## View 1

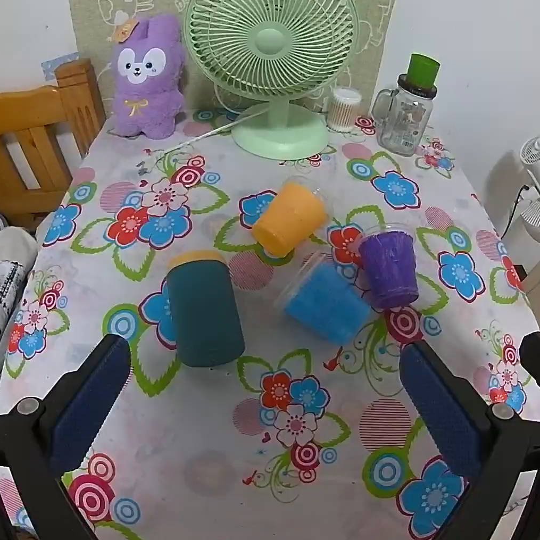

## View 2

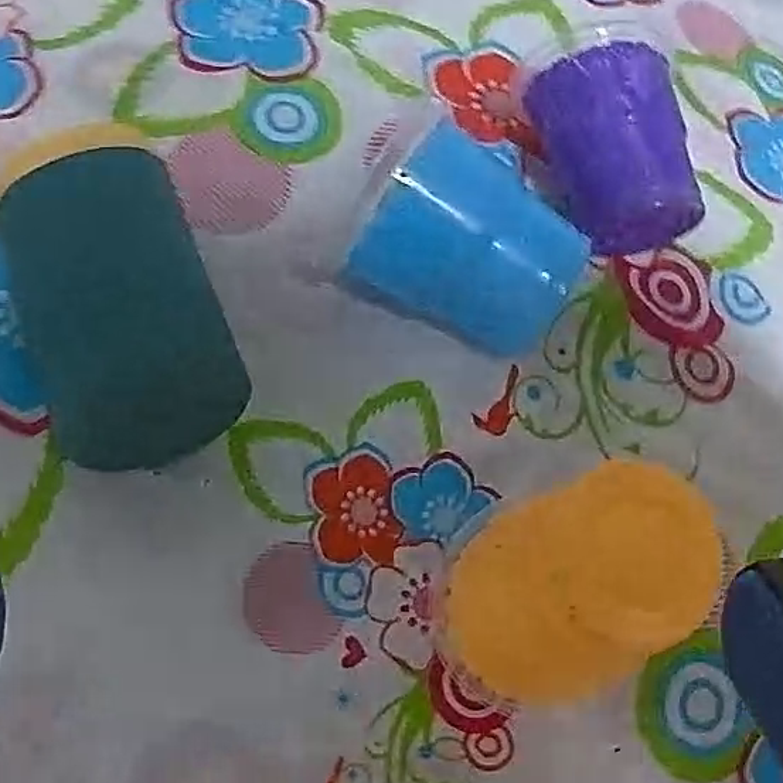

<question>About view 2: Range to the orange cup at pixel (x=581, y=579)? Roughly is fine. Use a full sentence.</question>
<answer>From where the picture was taken, the orange cup at pixel (x=581, y=579) is about 21 centimetres away.</answer>
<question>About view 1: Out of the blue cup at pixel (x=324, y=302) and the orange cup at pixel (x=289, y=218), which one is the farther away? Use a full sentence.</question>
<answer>Between the blue cup at pixel (x=324, y=302) and the orange cup at pixel (x=289, y=218), the greater distance from the camera belongs to the orange cup.</answer>
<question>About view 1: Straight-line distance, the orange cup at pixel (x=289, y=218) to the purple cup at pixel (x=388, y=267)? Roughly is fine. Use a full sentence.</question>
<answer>From the orange cup at pixel (x=289, y=218) to the purple cup at pixel (x=388, y=267) it is 13 centimetres.</answer>
